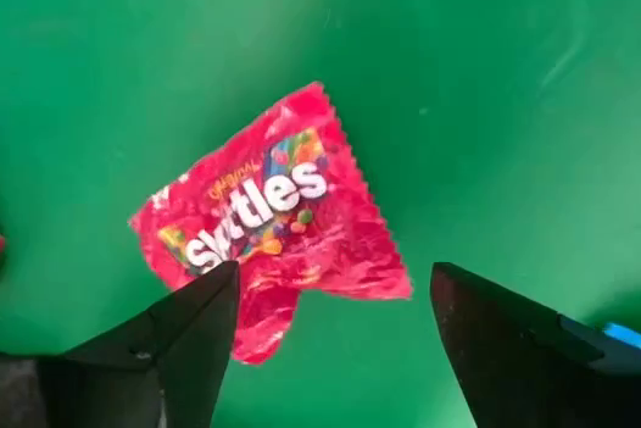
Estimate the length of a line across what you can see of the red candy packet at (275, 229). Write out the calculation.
Real span ≈ 7.4 cm
Edges: (163, 281), (367, 187)
Span in the image = √((367 - 163)² + (281 - 187)²) = 225 px
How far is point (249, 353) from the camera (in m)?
0.133
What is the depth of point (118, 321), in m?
0.157
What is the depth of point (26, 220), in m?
0.143
